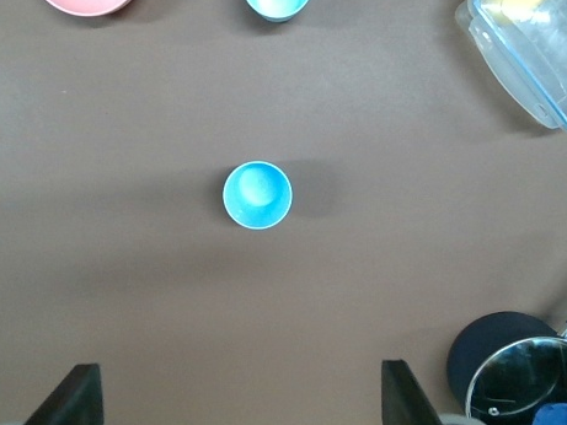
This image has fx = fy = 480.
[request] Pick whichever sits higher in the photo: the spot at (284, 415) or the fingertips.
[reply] the fingertips
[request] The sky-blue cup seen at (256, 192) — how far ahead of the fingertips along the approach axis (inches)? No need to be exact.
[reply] 17 inches
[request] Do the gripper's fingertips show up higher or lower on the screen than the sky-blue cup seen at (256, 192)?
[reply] lower
